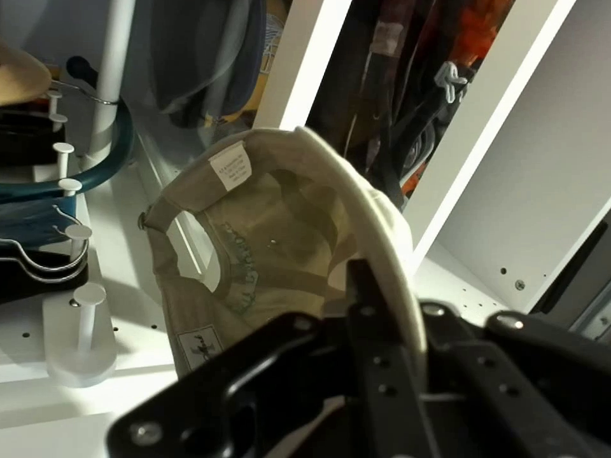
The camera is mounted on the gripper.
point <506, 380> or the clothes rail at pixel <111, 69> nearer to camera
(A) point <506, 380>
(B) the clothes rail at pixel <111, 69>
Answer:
A
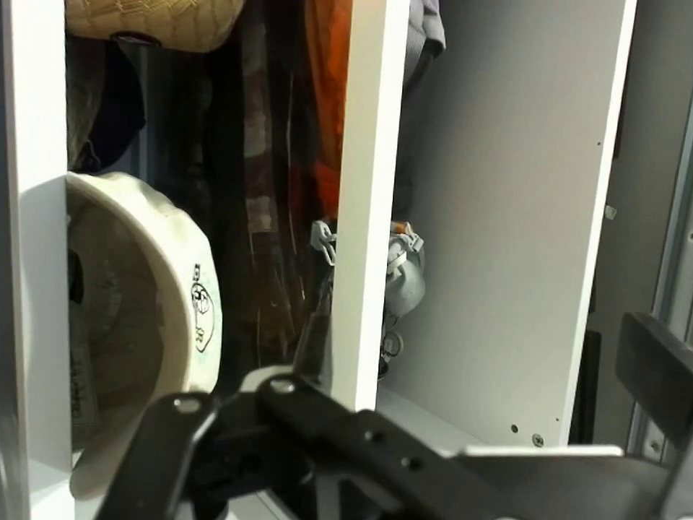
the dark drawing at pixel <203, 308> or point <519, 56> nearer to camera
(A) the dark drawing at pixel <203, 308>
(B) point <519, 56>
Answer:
A
